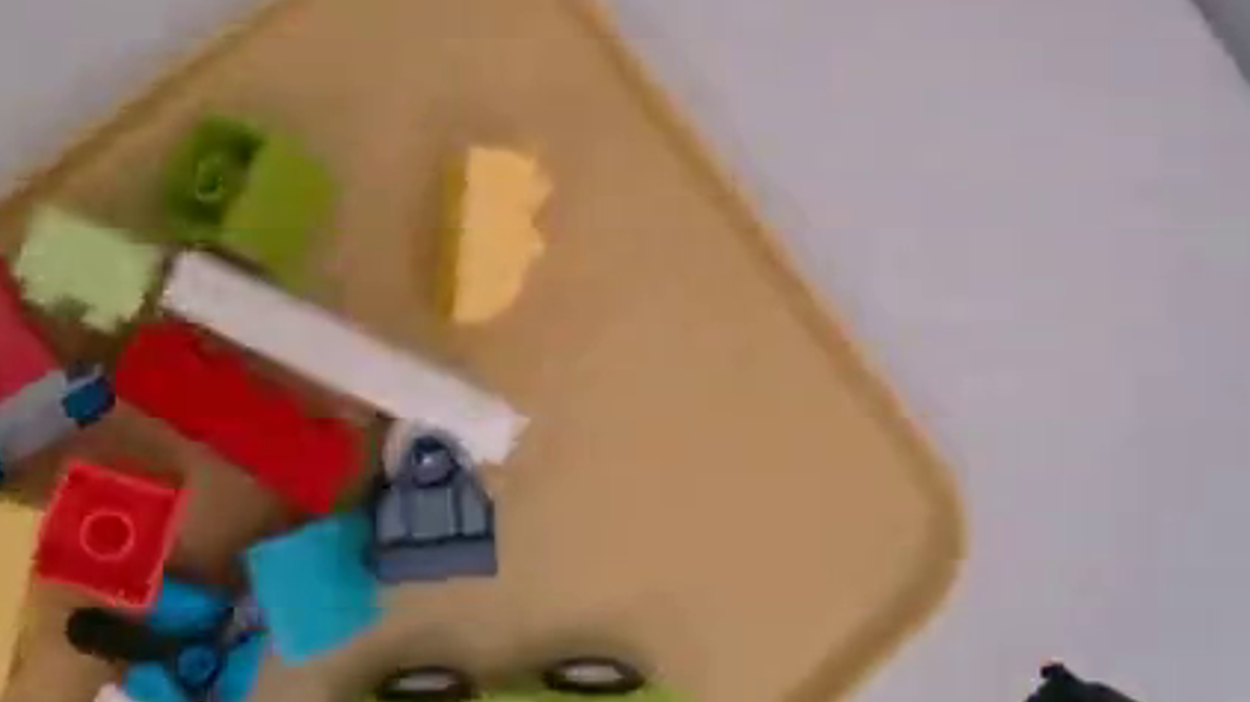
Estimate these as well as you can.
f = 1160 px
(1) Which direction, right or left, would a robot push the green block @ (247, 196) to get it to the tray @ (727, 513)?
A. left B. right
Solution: B
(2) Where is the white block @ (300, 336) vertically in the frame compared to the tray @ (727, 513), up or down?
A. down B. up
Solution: B
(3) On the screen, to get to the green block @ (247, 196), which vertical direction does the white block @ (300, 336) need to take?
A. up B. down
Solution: A
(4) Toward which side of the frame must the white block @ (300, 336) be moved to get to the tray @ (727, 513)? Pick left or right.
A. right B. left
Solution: A
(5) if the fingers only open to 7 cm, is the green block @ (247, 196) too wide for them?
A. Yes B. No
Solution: B
